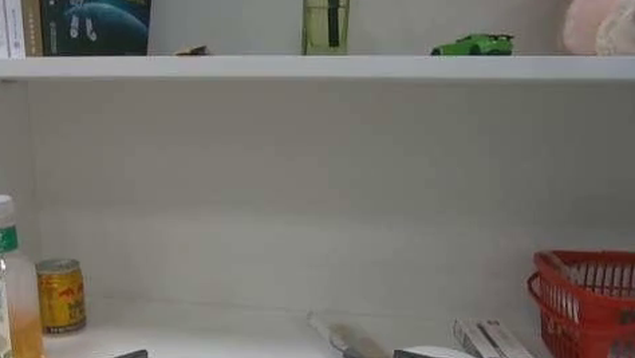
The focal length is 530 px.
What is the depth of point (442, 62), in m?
0.452
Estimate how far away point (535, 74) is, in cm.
44.4
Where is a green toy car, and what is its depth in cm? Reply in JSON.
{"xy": [473, 44], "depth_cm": 49.4}
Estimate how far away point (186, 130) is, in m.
0.745
